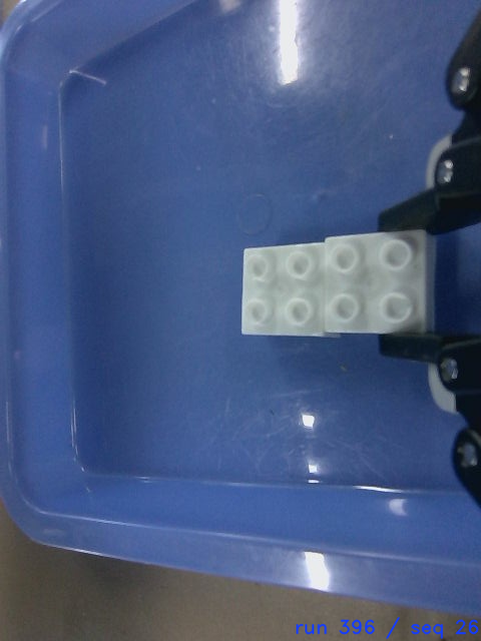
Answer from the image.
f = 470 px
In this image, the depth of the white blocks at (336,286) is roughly 151 mm.
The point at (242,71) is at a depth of 201 mm.
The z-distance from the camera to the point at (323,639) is 171 mm.
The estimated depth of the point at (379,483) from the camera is 164 mm.
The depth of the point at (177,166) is 216 mm.
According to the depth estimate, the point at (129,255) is 228 mm from the camera.
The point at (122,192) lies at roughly 233 mm from the camera.
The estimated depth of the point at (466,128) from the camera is 113 mm.
